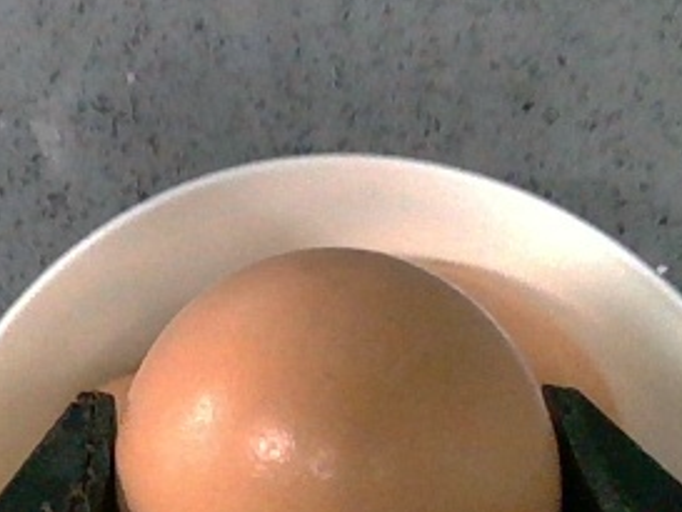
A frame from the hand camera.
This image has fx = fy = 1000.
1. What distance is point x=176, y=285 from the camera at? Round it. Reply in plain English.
Looking through the camera, point x=176, y=285 is about 0.15 meters away.
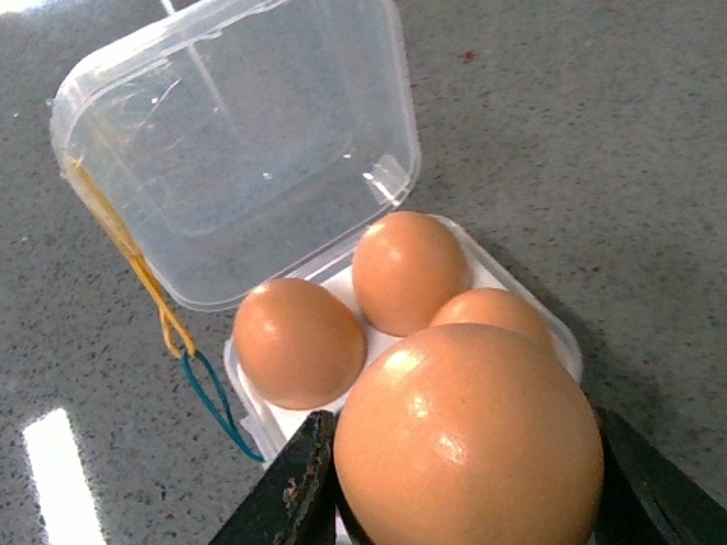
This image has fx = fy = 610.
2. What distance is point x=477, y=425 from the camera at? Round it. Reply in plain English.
Looking through the camera, point x=477, y=425 is about 0.08 meters away.
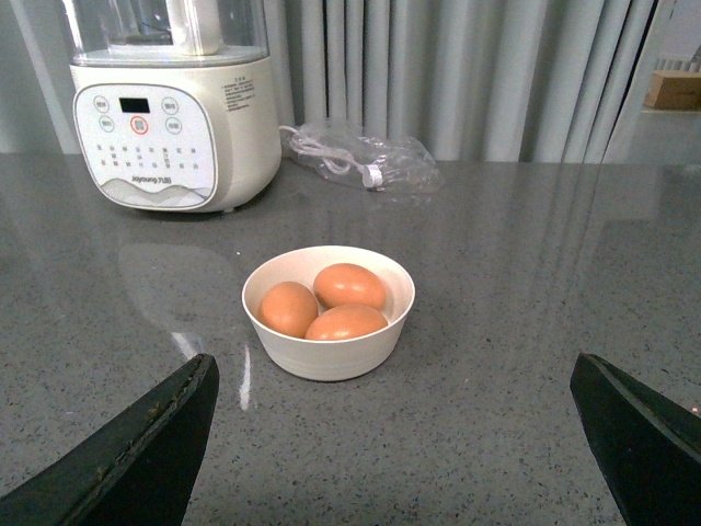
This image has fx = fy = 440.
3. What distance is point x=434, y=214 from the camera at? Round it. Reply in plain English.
Looking through the camera, point x=434, y=214 is about 0.53 meters away.
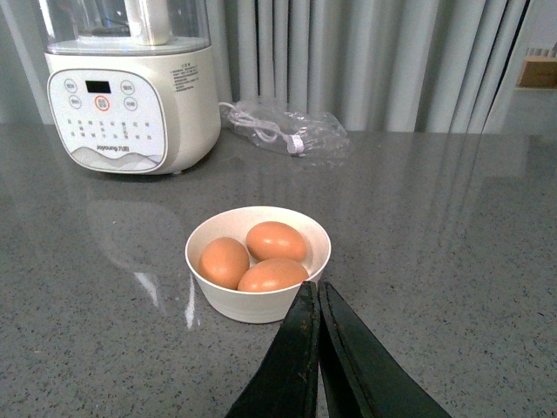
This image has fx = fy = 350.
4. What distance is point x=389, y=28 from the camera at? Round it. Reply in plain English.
Looking through the camera, point x=389, y=28 is about 0.63 meters away.
